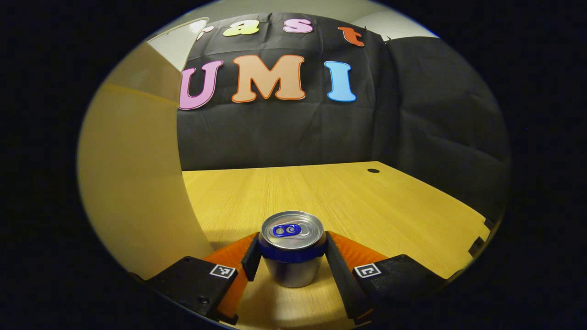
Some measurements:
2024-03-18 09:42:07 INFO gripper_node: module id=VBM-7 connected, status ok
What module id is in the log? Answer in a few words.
VBM-7

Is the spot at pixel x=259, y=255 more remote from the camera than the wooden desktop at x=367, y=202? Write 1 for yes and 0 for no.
0

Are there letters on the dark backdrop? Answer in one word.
Yes

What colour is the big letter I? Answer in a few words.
Light blue

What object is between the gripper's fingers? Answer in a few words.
A drink can

